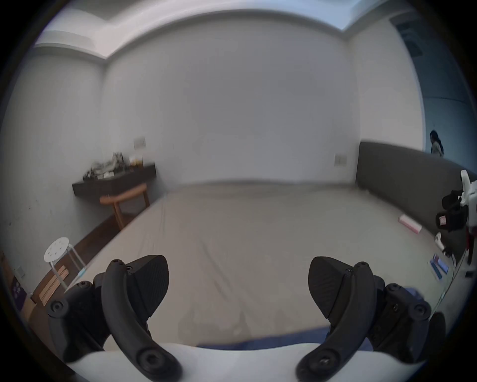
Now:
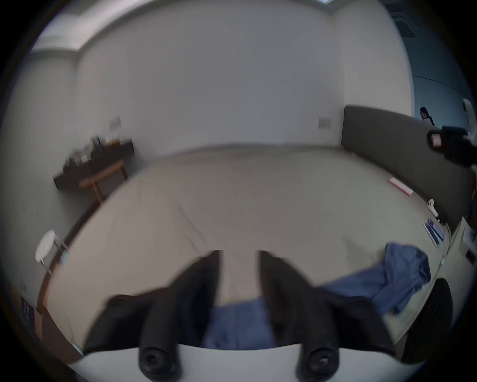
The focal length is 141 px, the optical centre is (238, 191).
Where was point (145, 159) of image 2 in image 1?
[167, 185]
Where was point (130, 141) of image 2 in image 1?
[153, 164]
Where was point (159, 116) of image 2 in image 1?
[184, 145]
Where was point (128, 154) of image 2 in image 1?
[150, 178]
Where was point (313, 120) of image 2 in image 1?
[329, 158]
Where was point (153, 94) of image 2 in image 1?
[179, 123]
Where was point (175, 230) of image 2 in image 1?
[201, 269]
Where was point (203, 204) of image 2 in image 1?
[227, 245]
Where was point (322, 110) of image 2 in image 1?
[339, 147]
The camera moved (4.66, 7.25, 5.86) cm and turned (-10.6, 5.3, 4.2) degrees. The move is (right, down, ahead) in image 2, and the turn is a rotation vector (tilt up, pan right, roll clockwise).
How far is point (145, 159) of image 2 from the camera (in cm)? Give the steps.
In image 1: (167, 185)
Lens distortion: too large to triangulate
Estimated depth ≈ 125.2 cm
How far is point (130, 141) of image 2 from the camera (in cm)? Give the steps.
In image 1: (153, 164)
Lens distortion: too large to triangulate
Estimated depth ≈ 110.3 cm
